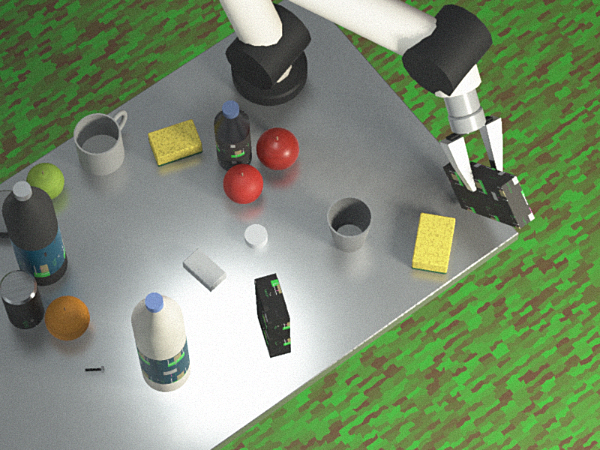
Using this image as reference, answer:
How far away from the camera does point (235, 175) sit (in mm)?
3918

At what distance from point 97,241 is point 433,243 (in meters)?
0.613

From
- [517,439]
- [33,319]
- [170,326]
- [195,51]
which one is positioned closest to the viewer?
[170,326]

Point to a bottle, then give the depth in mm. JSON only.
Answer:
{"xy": [34, 233], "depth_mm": 3701}

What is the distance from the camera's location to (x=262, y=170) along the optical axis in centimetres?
399.5

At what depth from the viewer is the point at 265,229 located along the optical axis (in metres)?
3.922

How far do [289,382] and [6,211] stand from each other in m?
0.584

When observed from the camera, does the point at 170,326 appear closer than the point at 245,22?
Yes

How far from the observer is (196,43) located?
16.819ft

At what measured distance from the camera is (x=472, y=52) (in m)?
3.713

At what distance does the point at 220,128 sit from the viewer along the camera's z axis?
3867 mm

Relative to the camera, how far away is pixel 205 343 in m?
3.851

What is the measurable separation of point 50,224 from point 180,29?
1.507 m

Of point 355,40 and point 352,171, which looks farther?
point 355,40

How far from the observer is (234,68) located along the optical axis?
4010 millimetres

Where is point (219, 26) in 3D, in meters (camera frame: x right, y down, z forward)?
(-0.192, -0.472, 5.146)

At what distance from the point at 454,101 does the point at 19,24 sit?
1.704 metres

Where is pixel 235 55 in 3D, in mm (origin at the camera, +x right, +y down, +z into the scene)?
(-119, -311, 3959)
